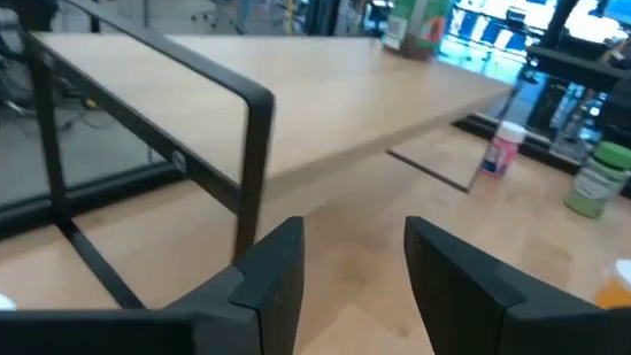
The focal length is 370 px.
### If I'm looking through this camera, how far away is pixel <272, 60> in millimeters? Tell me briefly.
I'd say 298 mm.

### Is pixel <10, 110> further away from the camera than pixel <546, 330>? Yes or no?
Yes.

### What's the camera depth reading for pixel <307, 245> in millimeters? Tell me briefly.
337 mm.

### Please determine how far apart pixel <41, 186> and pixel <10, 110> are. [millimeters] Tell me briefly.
It's about 814 mm.

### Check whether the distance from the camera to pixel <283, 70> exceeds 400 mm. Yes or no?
No.

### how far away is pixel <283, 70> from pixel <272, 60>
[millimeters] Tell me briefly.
27 mm or so.

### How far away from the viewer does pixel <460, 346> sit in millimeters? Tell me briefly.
The camera is 73 mm from pixel <460, 346>.

